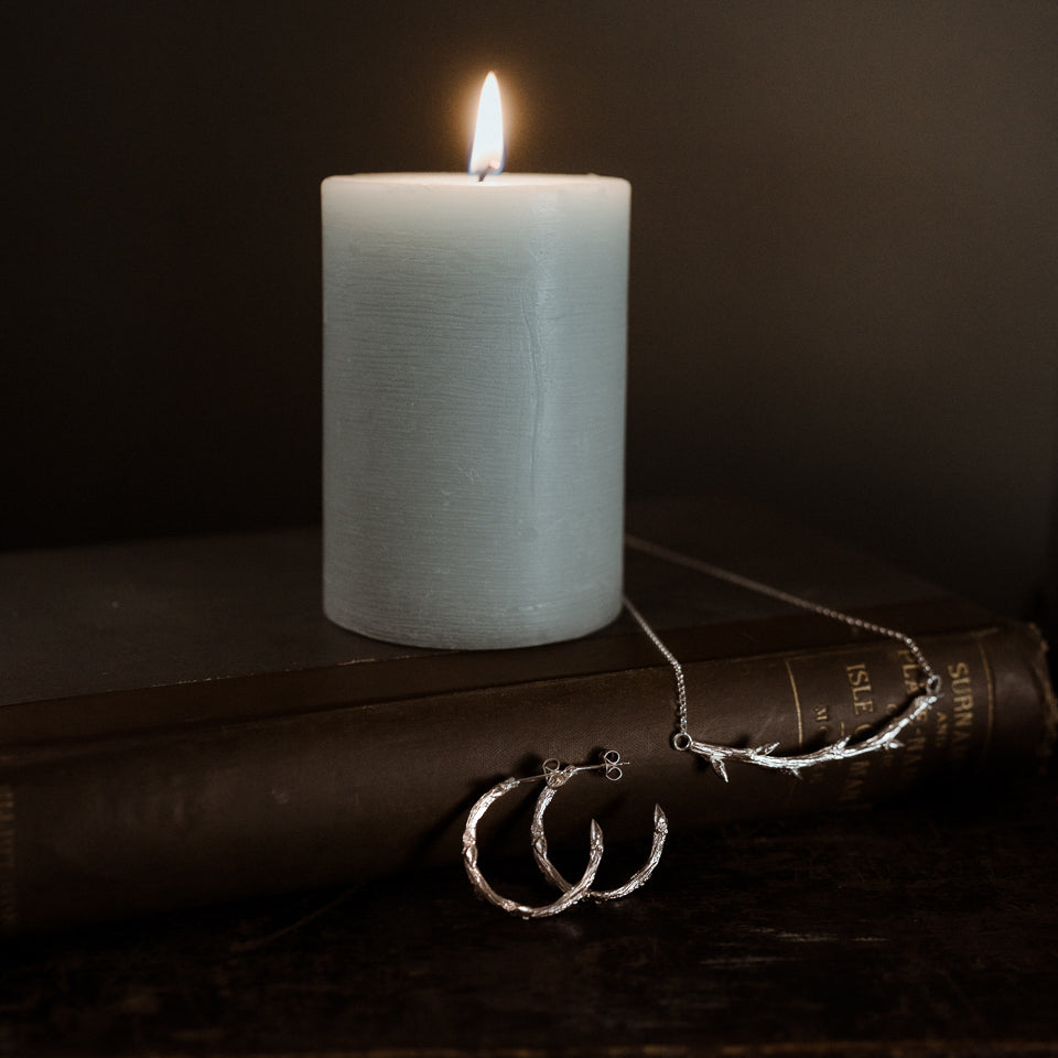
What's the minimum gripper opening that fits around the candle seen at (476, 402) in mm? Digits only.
64

